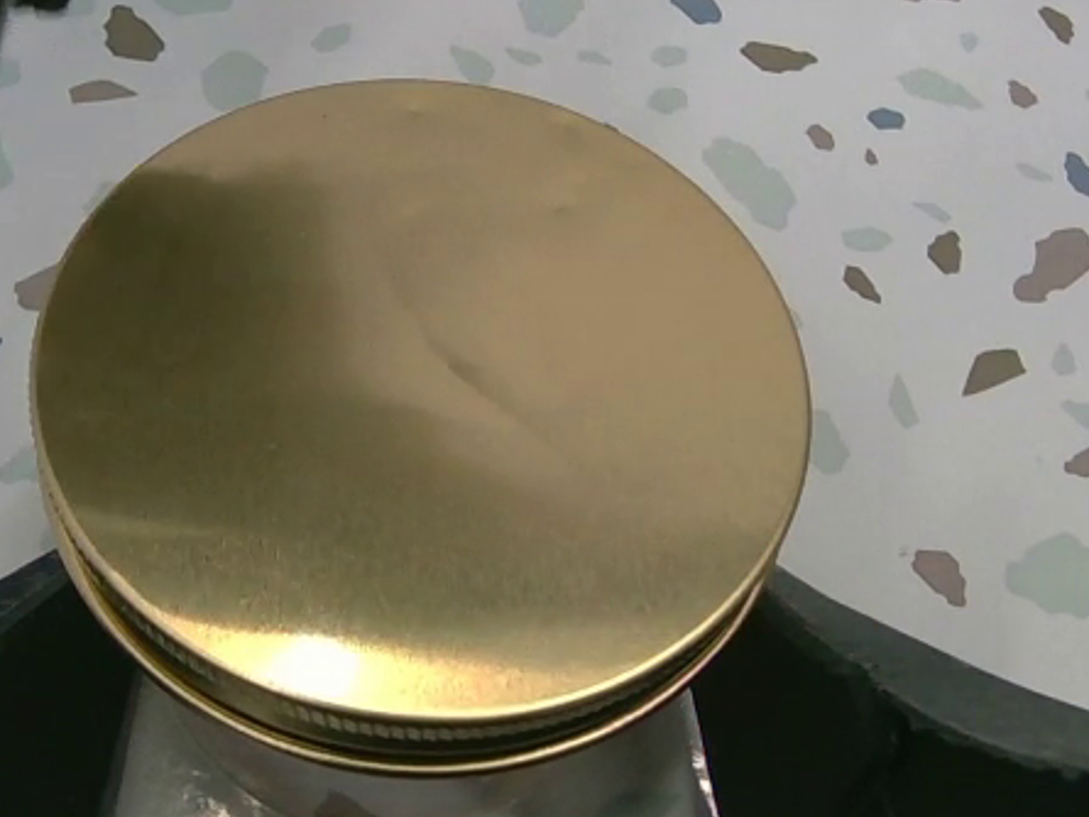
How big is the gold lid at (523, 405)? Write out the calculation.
True size ≈ 7.8 cm
Opposite edges: (33, 395), (808, 412)
Size in pixels = √((808 − 33)² + (412 − 395)²) = 775 px
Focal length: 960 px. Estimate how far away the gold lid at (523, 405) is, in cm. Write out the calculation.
Distance = focal length × true size / size in pixels = 960 × 7.8 / 775 = 9.7 cm
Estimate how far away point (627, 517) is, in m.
0.09
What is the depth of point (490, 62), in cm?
22.6
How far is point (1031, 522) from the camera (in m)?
0.17
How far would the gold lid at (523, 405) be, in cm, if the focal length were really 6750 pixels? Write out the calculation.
Distance = focal length × true size / size in pixels = 6750 × 7.8 / 775 = 67.9 cm
